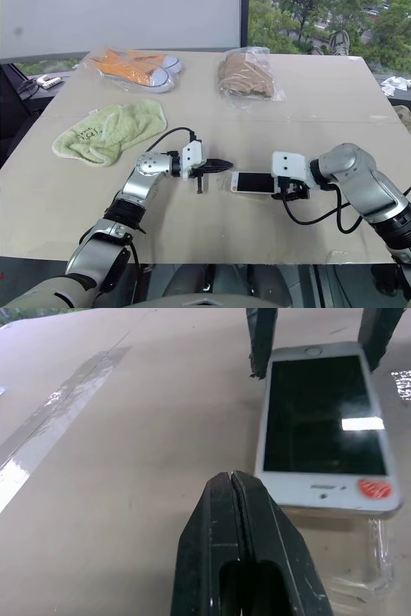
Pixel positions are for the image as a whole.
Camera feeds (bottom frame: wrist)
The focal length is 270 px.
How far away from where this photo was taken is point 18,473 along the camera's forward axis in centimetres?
18.8

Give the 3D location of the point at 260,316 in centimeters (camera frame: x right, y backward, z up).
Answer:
(3.3, -15.8, 8.7)

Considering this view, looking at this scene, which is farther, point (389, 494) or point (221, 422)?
point (221, 422)

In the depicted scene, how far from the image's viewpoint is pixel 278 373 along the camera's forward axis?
163 mm

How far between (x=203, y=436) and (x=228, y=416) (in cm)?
2.5

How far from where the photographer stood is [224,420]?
0.184 metres

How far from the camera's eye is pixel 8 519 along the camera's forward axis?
158mm

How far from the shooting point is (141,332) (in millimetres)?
345

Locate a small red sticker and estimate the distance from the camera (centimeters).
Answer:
(374, 488), 10.5 centimeters

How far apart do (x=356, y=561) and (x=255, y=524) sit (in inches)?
2.65

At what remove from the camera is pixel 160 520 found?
136 mm

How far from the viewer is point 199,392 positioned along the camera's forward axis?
21.2 centimetres

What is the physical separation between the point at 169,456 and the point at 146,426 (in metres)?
0.040

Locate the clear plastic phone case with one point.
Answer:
(364,572)

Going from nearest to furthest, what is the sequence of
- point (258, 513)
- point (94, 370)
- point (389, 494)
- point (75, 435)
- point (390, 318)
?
1. point (258, 513)
2. point (389, 494)
3. point (390, 318)
4. point (75, 435)
5. point (94, 370)

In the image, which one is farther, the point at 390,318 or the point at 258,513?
the point at 390,318

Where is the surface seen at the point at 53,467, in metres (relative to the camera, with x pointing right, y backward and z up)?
(-0.107, -0.184, -0.004)

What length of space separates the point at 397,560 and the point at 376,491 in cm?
2.8

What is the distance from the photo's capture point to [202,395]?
20.8 centimetres
